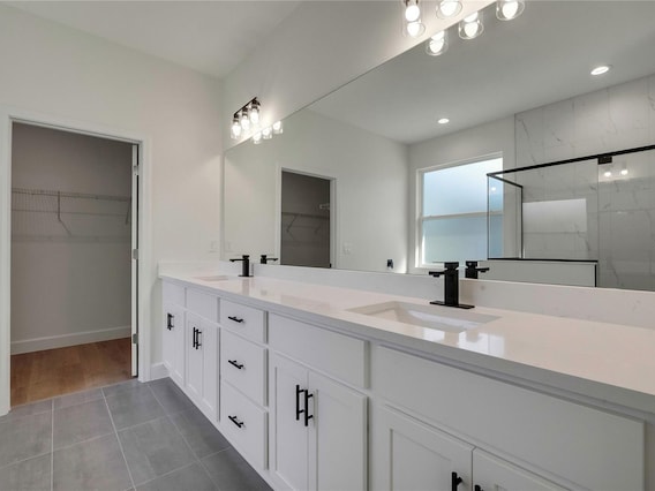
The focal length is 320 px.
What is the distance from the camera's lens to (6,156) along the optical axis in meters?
2.07

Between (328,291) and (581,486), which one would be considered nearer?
(581,486)

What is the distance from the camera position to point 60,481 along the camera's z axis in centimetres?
147

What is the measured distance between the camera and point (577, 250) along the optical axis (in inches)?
40.2

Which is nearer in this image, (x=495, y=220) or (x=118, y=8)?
(x=495, y=220)

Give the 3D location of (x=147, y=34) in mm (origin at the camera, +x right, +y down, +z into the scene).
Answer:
(-1321, -1551, 2360)

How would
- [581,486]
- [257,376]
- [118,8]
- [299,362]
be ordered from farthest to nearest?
1. [118,8]
2. [257,376]
3. [299,362]
4. [581,486]

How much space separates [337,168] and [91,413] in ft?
7.22

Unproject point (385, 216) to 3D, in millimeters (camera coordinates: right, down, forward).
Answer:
(296, -148, 1615)

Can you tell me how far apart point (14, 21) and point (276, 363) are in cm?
280

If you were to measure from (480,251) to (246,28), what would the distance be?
2.22 metres

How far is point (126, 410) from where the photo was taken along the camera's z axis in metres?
2.10

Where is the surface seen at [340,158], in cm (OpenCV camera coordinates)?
(8, -51, 186)

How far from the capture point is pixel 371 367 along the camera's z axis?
2.97 feet

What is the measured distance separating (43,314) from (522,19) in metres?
4.46

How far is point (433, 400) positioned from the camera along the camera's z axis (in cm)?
76

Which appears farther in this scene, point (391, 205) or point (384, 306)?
point (391, 205)

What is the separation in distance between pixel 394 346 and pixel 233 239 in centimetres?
222

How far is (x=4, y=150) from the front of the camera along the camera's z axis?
206 centimetres

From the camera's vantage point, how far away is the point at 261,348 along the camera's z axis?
1334mm

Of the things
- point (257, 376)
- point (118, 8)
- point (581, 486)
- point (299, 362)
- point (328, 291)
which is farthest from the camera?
point (118, 8)

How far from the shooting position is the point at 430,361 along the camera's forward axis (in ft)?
2.52

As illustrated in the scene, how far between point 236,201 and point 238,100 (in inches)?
34.0
